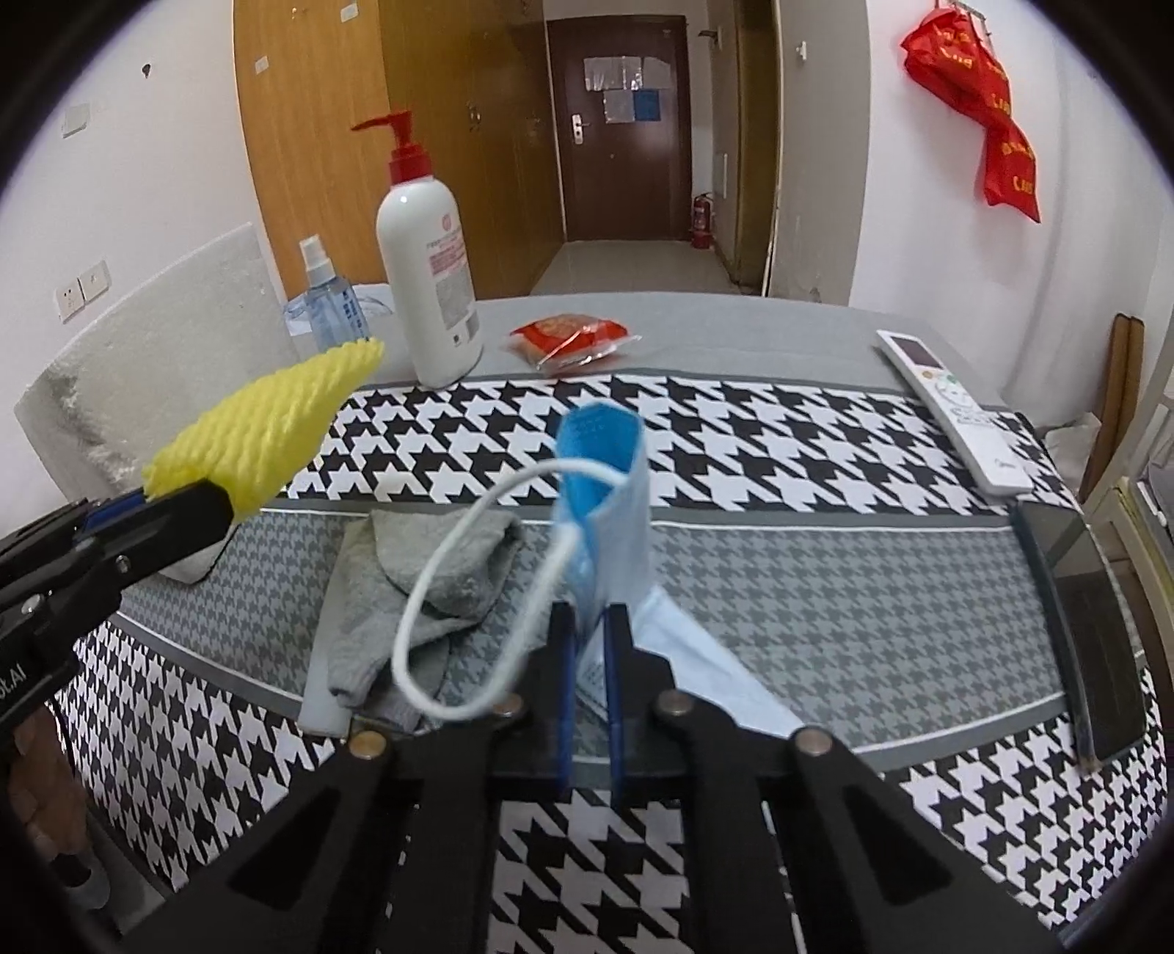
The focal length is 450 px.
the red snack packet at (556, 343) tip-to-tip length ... 7.7 centimetres
